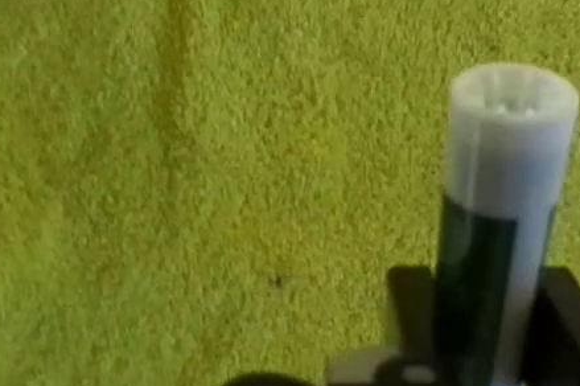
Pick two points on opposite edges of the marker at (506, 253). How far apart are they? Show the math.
Actual size ~ 1.7 cm
Opposite edges: (439, 240), (544, 261)
Size in pixels = sqrt((544 - 439)**2 + (261 - 240)**2) = 107 px
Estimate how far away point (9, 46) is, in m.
0.283
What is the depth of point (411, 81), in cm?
29.4
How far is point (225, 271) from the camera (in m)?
0.290
